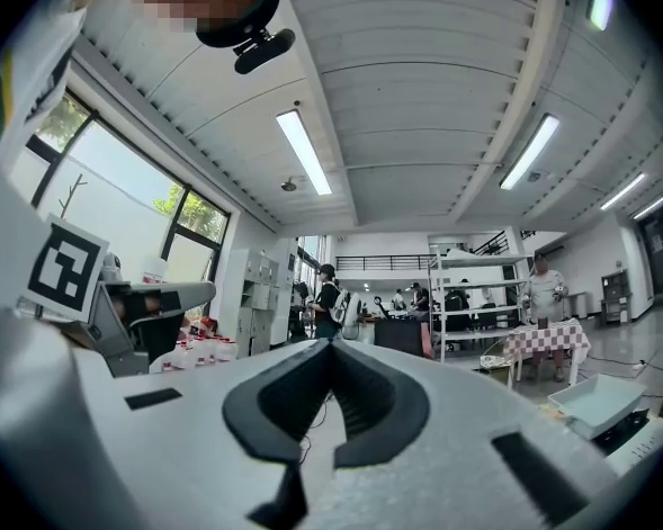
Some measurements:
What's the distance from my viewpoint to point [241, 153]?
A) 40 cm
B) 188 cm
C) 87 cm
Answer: B
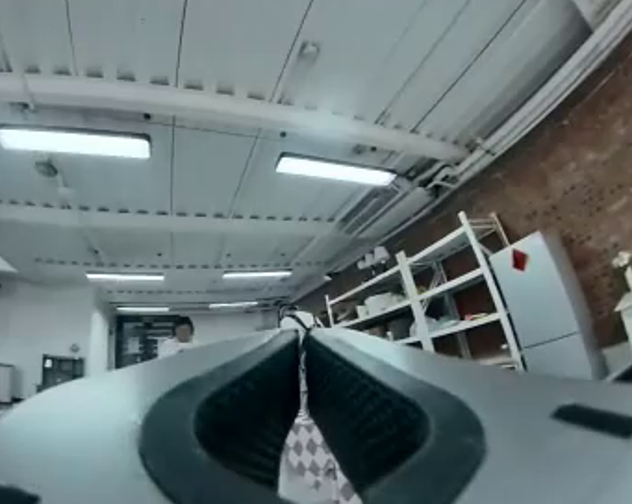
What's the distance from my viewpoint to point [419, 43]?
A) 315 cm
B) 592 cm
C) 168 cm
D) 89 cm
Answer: C
